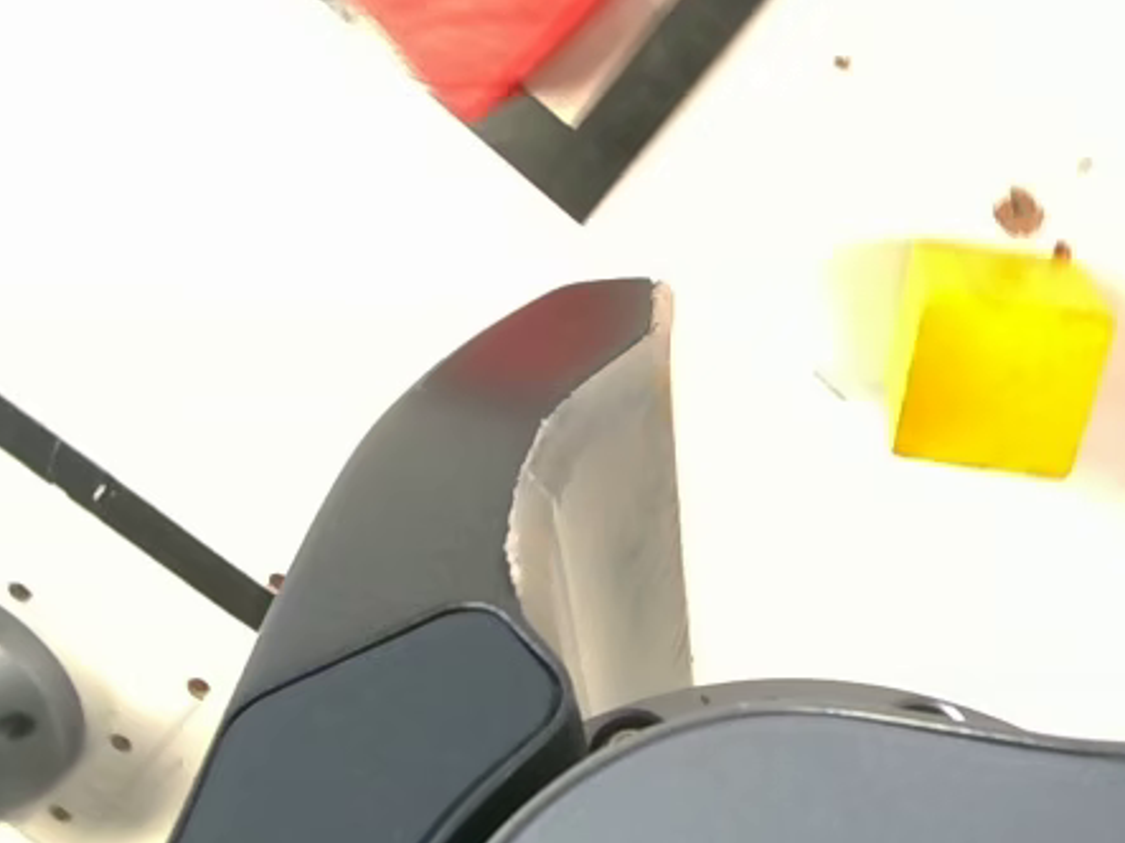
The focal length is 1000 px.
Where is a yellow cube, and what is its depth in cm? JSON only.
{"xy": [1006, 331], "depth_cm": 21.0}
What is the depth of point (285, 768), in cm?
6.5
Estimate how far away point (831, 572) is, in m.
0.29
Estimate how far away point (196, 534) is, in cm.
32.2
